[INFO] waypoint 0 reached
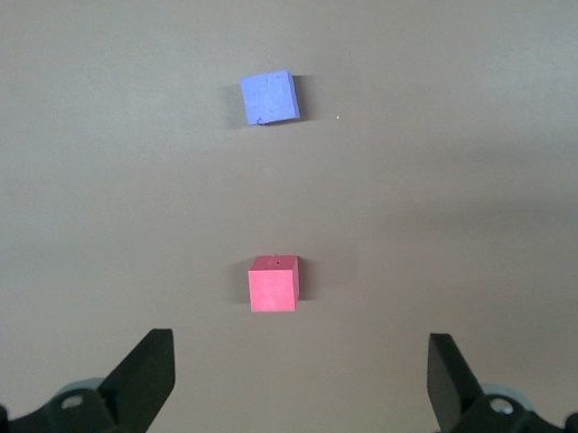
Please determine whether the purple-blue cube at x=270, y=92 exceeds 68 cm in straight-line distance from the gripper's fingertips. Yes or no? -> No
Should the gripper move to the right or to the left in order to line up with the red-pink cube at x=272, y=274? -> Left
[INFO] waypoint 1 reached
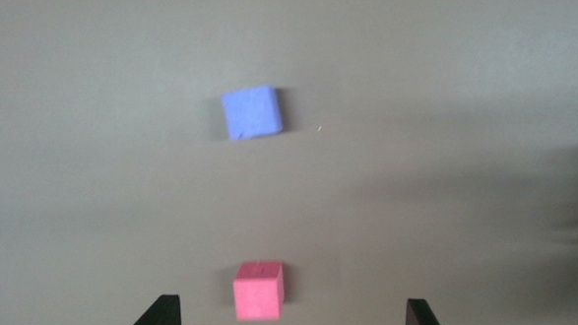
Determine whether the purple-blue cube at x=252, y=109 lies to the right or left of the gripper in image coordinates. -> Left
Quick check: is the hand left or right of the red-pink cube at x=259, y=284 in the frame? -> Right
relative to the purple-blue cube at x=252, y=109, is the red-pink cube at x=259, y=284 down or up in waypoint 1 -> Down
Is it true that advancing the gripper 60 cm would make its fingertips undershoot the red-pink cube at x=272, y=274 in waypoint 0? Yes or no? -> No
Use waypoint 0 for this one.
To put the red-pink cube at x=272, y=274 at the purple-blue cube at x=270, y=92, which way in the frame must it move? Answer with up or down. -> Up
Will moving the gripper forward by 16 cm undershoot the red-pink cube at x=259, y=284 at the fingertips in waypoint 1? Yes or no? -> Yes
